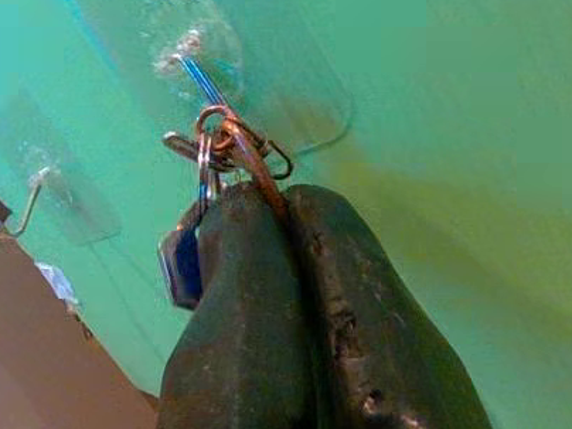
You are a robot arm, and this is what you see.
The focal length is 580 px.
At what distance from the camera does the keys at pixel <218, 164> appear?
Answer:
10.8 cm.
The surface at <339, 264> — depth?
Answer:
7.6 cm.
i need the depth for the surface at <540, 271>
Answer:
9.8 cm.
